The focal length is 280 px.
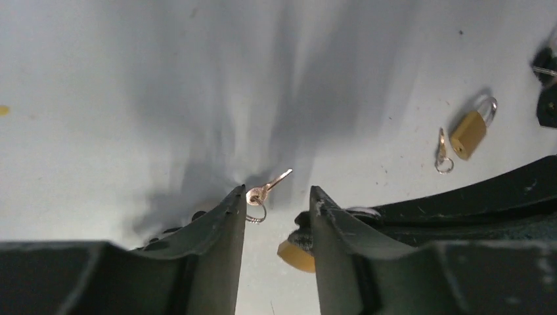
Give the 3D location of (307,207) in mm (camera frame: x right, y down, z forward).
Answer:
(19, 35, 204)

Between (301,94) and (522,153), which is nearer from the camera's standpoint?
(301,94)

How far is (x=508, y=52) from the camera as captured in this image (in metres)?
0.248

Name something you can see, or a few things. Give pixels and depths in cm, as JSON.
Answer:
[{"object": "padlock", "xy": [294, 257], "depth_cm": 17.0}, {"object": "worktop", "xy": [131, 98], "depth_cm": 12.9}, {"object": "key", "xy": [269, 187], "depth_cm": 18.2}]

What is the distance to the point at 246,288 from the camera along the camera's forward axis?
20.6cm

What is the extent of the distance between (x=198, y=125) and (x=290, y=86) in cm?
5.7

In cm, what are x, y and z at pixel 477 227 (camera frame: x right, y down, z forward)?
(8.1, 2.9, 11.5)

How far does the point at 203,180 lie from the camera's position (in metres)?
0.160

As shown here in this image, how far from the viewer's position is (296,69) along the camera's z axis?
0.528ft

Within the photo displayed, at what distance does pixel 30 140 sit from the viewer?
117 mm

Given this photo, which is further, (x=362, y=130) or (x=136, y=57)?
(x=362, y=130)

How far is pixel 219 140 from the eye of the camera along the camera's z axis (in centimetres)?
15.5

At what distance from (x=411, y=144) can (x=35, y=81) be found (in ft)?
0.784

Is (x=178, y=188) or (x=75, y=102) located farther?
(x=178, y=188)

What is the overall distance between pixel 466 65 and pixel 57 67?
0.889 ft

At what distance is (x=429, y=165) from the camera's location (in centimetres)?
25.4

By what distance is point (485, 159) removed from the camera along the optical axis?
0.298 meters

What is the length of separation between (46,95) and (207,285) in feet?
0.352
